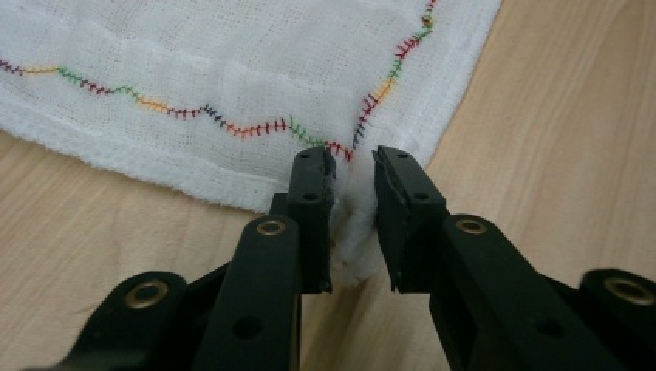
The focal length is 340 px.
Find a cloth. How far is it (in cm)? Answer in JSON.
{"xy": [178, 90], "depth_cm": 11.0}
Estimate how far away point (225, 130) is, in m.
0.105
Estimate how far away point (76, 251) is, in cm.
10.3
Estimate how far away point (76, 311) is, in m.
0.098
